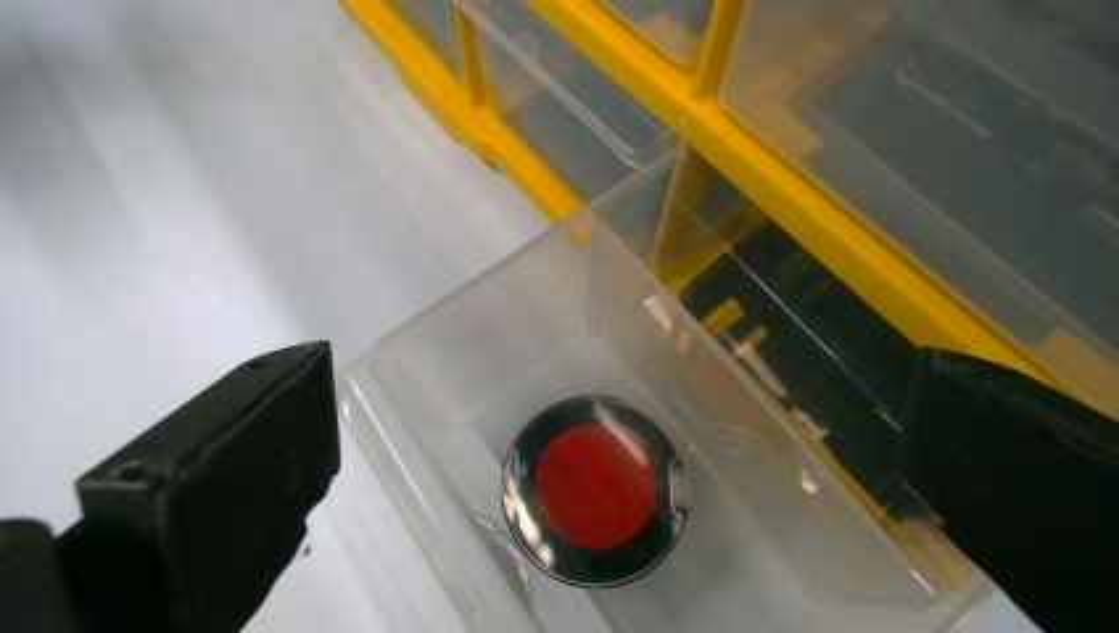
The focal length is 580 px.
1. Starting at the red disc in the picture, would you move down or up to reach the organiser located at (574, 333)?
Up
2. is a 2 centimetres opening between the fingers too small for the red disc? Yes or no?
Yes
